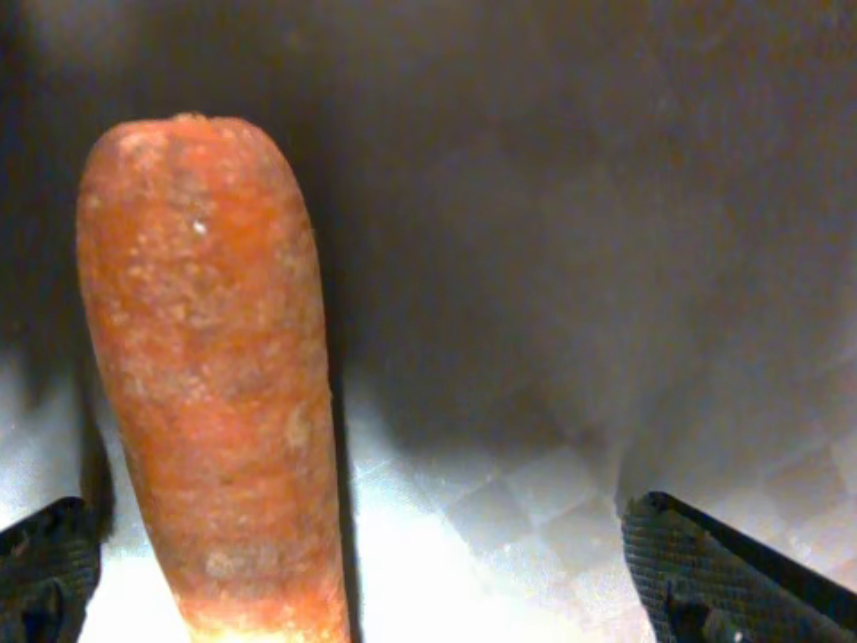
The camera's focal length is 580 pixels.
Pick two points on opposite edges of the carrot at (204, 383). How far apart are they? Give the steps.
True size ≈ 2.6 cm
Endpoints: (107, 395), (326, 370)
Size in the image = √((326 - 107)² + (395 - 370)²) = 220 px
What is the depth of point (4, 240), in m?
0.085
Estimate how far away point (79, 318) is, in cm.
8.9
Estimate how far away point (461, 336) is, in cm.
9.1
